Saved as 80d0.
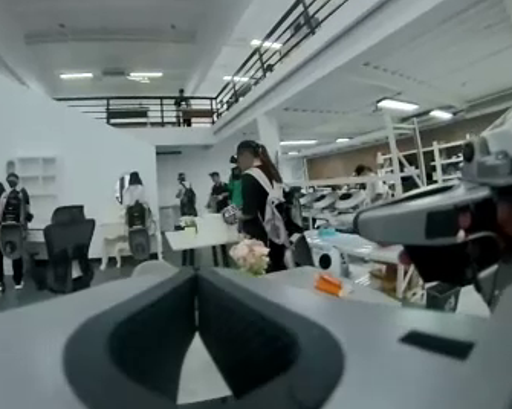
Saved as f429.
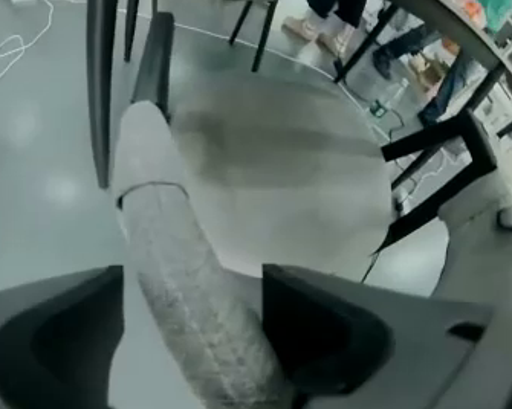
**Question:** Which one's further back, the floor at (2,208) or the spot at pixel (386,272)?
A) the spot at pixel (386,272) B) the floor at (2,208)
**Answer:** A

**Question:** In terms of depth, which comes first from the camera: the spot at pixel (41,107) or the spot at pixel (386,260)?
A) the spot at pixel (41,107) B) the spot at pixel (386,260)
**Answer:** A

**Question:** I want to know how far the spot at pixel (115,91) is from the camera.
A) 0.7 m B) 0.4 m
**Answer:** A

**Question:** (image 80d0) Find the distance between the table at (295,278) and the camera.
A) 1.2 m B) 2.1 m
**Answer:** A

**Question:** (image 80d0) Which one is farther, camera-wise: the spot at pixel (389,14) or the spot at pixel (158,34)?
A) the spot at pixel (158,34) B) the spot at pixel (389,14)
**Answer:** A

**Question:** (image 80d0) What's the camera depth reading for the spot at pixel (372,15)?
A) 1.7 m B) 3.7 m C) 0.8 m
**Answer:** A

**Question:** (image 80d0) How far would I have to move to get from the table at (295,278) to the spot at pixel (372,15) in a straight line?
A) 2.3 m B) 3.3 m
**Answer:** A

